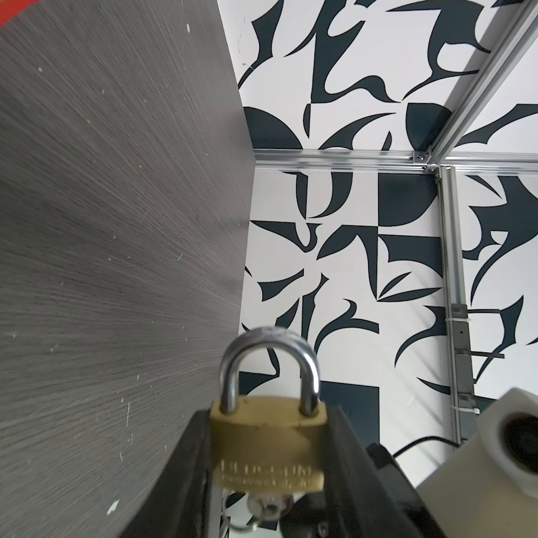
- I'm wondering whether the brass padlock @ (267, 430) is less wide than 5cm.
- yes
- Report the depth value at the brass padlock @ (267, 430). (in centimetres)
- 8.5cm or so.
